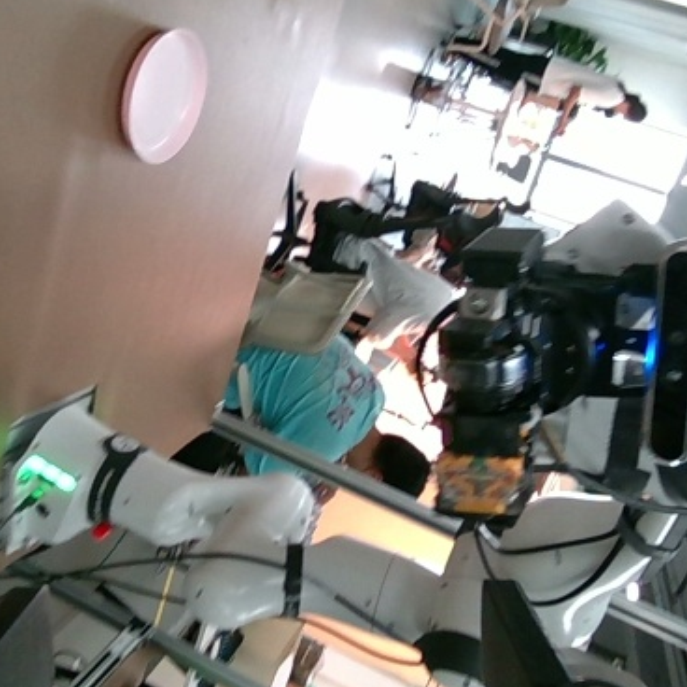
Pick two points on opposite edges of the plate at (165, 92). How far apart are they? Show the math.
Physical size ~ 18.0 cm
Edge pixels: (142, 159), (185, 30)
Apparent size = sqrt((185 - 142)**2 + (159 - 30)**2) = 136 px
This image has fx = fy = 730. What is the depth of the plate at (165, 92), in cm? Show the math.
Depth = focal length * physical size / apparent size = 730 * 18.0 / 136 = 96.6 cm
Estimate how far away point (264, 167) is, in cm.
141.1
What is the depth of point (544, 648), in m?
0.12
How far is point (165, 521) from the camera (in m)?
0.99
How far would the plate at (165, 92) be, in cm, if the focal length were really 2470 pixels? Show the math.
Depth = focal length * physical size / apparent size = 2470 * 18.0 / 136 = 326.9 cm
